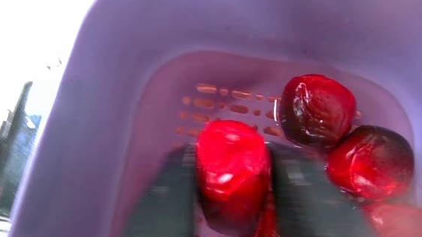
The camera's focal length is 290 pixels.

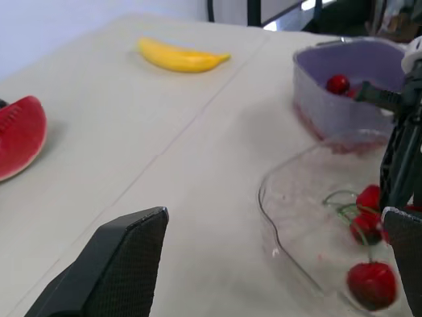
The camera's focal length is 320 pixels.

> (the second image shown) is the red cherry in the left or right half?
right
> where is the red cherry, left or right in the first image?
right
